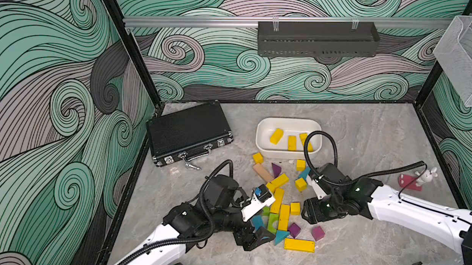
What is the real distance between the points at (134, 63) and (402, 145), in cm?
110.3
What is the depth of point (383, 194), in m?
0.571
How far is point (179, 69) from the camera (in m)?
1.152
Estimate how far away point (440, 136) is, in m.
1.137
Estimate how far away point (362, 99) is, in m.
1.275
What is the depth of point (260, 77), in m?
1.186
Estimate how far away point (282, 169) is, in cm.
100.9
